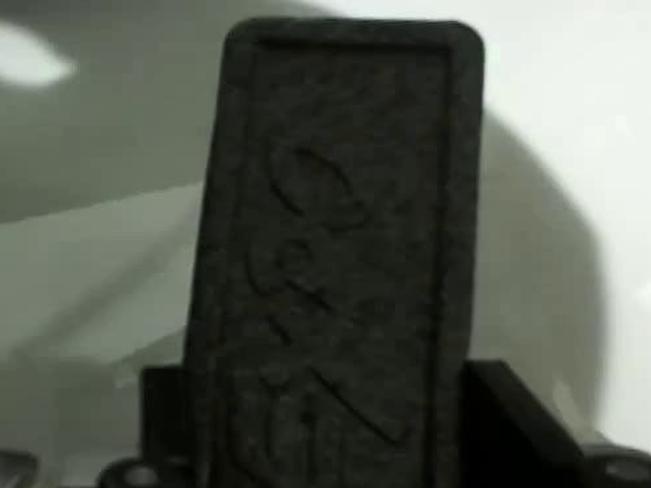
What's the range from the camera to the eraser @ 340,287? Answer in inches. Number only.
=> 6.7
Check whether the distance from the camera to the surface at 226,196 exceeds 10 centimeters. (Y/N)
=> Y
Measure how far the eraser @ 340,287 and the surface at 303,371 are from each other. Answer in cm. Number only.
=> 1.6
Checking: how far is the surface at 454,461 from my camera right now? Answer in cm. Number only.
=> 15.8
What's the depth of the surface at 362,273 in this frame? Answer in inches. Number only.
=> 6.7
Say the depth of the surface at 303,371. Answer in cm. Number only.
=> 16.4
